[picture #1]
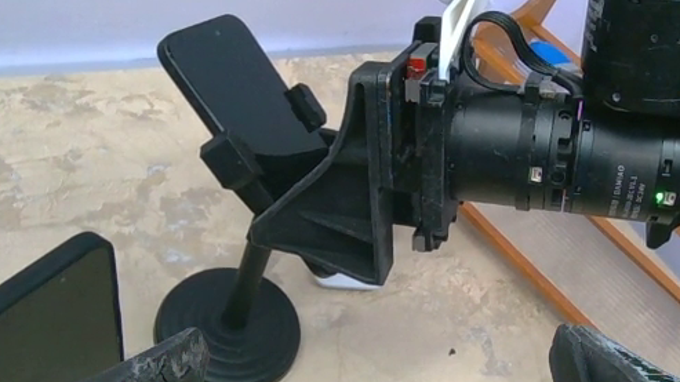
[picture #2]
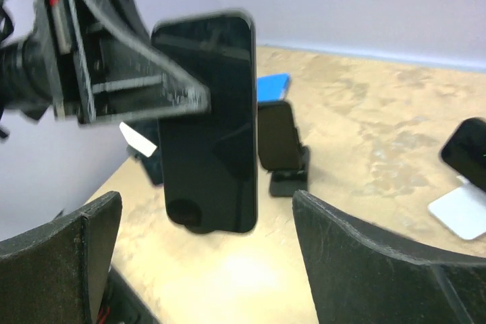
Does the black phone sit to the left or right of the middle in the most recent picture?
Right.

